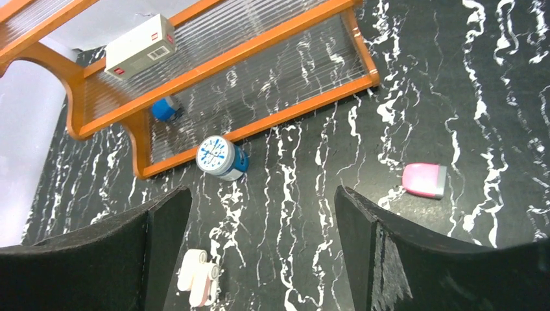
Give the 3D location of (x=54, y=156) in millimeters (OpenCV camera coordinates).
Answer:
(-591, -5, 745)

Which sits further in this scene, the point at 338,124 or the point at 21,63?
the point at 21,63

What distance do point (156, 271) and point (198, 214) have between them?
1.414 feet

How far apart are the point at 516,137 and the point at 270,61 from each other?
0.417 metres

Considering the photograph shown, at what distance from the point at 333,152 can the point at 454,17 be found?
292mm

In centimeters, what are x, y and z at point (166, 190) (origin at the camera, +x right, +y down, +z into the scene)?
(-22.2, 6.4, 56.9)

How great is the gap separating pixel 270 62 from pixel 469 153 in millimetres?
377

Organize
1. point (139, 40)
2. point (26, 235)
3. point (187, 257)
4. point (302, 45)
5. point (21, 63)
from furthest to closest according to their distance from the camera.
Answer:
point (21, 63)
point (26, 235)
point (302, 45)
point (187, 257)
point (139, 40)

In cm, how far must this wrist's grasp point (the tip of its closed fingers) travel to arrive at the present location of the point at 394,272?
8.3

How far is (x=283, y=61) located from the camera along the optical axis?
0.550 m

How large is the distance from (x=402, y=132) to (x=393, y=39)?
0.171 m

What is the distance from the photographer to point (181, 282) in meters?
0.450

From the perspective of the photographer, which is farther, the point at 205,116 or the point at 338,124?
the point at 205,116

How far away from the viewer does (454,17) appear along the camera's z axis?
44.9 cm

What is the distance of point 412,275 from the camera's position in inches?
2.67

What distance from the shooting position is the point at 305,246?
1.427 ft

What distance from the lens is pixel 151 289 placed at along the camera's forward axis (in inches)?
4.06

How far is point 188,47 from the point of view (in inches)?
17.14

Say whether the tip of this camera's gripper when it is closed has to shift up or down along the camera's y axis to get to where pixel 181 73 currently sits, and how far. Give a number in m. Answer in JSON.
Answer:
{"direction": "up", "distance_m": 0.147}

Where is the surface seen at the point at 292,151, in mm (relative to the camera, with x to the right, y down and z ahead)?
(30, -11, 488)

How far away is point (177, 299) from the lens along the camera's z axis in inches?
19.32

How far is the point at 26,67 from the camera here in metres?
0.762

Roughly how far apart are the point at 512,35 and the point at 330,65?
268 mm

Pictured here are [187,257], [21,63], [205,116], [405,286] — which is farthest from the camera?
[21,63]

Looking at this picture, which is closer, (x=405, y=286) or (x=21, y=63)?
(x=405, y=286)

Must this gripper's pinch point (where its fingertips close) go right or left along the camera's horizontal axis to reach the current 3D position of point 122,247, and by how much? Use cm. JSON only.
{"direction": "left", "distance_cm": 3.8}

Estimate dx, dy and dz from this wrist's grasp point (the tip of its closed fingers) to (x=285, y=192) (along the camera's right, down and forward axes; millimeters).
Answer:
(25, 39, 323)
